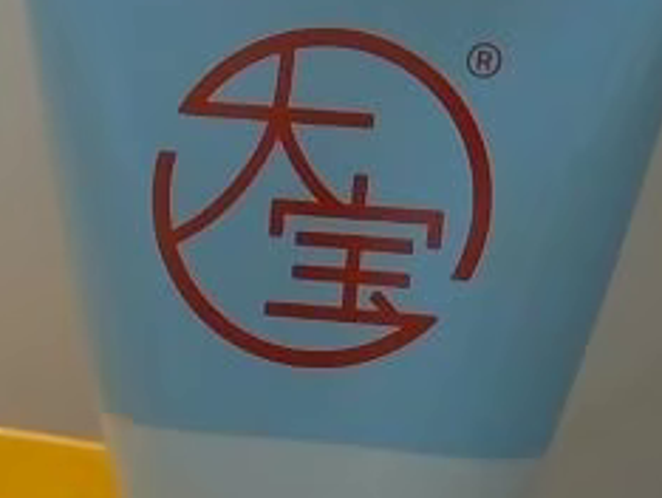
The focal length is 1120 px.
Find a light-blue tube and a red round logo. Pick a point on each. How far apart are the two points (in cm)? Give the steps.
Light-blue tube: at (357, 80), depth ≈ 11.6 cm
Red round logo: at (372, 241), depth ≈ 12.4 cm
Offset in the image plane ≈ 1.6 cm
Depth offset = 12.4 - 11.6 = 0.8 cm
Total distance = √(offset in the image plane² + depth offset²) = √(1.6² + 0.8²) = 1.8 cm
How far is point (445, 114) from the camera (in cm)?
11.7
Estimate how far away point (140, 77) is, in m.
0.118
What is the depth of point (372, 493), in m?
0.137
